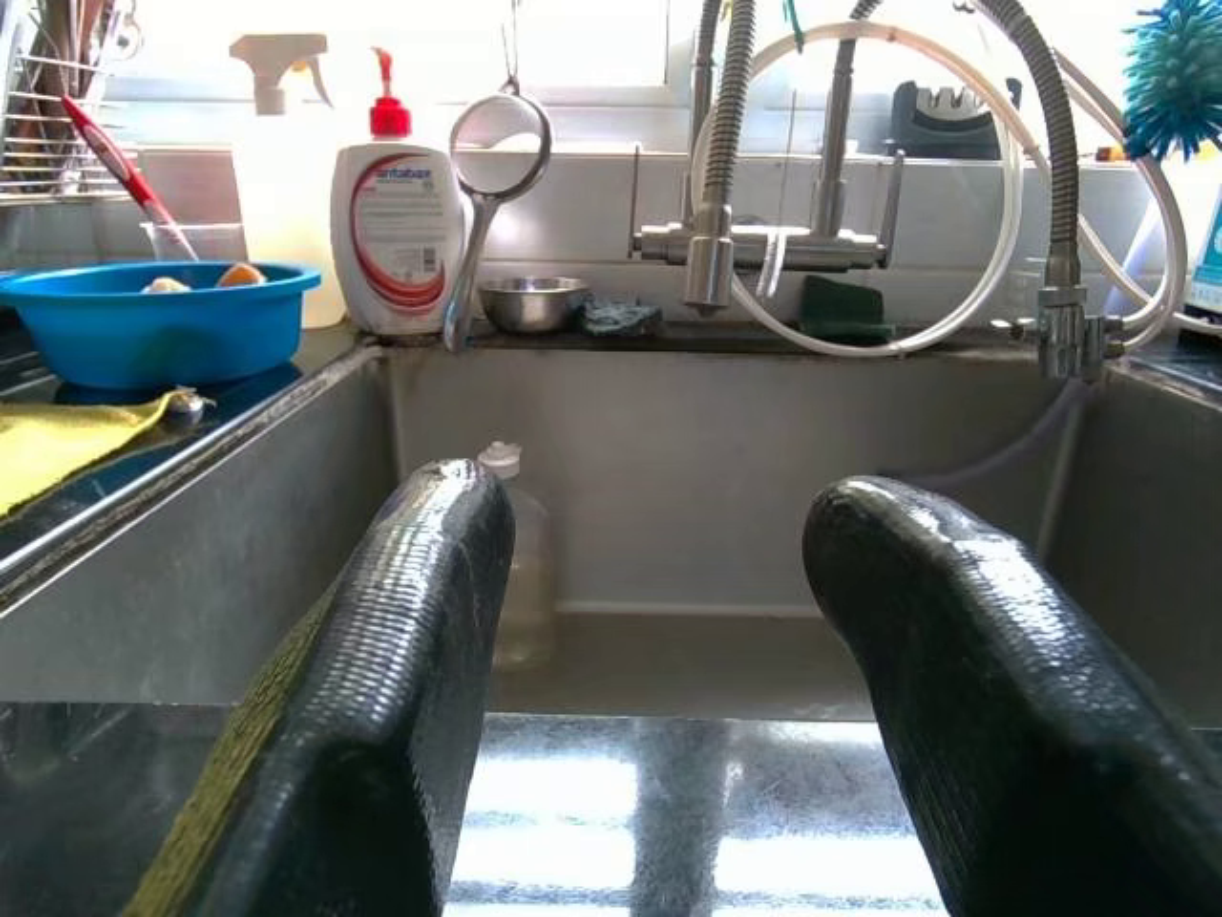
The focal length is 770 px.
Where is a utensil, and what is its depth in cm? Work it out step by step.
Location: (520, 304)
Endpoints: (484, 305), (581, 305)
Span in pixels = 581 − 484 = 97 px
True span ≈ 7.2 cm
Depth = focal length × true span ÷ span in pixels = 770 × 7.2 ÷ 97 = 57.2 cm
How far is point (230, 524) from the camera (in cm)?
34.2
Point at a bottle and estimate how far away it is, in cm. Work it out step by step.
Location: (396, 201)
Endpoints: (398, 100), (398, 333)
Span in pixels = 333 − 100 = 233 px
True span ≈ 16.0 cm
Depth = focal length × true span ÷ span in pixels = 770 × 16.0 ÷ 233 = 52.9 cm
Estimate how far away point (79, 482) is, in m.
0.287
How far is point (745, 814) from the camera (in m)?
0.139
